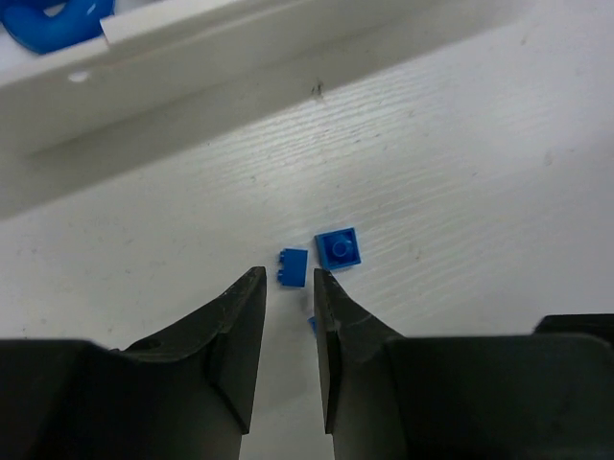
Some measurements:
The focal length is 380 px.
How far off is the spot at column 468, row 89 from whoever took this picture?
About 0.179 m from the camera.
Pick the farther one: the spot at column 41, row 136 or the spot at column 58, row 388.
The spot at column 41, row 136, I'd say.
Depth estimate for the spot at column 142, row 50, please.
Its depth is about 0.104 m.
